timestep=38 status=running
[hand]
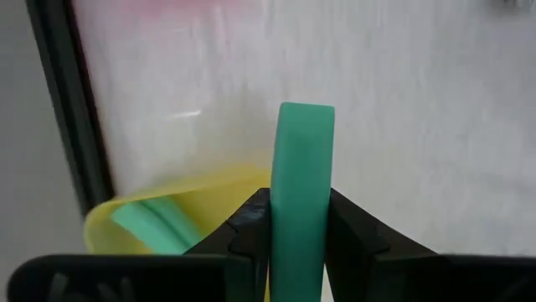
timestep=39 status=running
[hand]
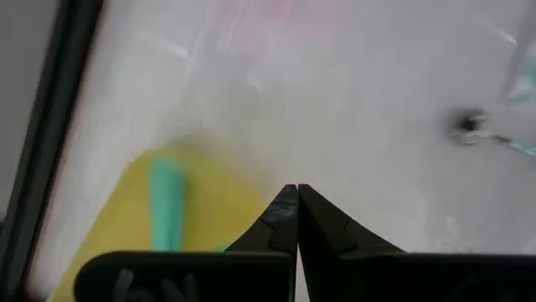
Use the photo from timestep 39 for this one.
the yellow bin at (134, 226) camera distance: 0.247 meters
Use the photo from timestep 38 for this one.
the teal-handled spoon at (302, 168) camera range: 0.082 meters
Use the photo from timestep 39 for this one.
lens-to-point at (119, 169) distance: 0.240 meters
